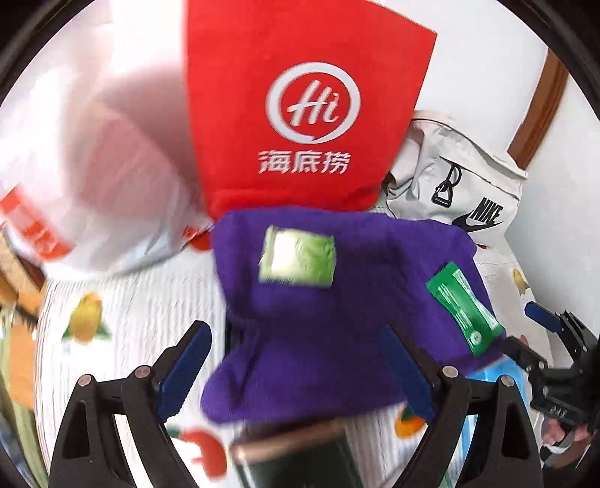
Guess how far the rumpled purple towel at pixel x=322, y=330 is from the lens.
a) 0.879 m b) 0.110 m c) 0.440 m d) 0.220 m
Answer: d) 0.220 m
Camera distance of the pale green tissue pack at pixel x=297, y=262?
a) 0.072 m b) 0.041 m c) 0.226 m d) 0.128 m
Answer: c) 0.226 m
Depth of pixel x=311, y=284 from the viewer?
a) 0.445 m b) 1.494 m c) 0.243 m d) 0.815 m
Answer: c) 0.243 m
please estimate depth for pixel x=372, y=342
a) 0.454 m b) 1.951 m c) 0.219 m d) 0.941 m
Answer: c) 0.219 m
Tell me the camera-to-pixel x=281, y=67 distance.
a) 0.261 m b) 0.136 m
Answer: b) 0.136 m
